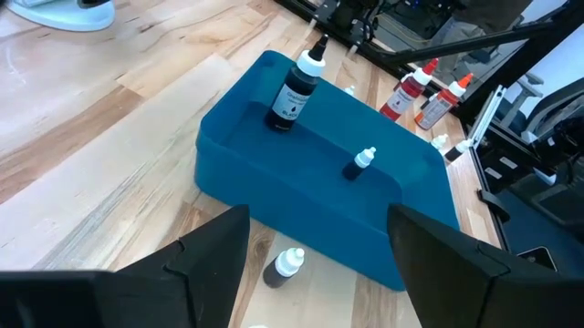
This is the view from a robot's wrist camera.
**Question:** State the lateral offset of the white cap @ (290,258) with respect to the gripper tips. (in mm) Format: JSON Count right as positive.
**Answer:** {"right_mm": -13}

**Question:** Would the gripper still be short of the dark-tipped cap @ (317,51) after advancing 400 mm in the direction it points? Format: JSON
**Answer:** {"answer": false}

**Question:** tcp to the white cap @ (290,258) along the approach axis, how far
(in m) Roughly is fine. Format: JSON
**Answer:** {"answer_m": 0.09}

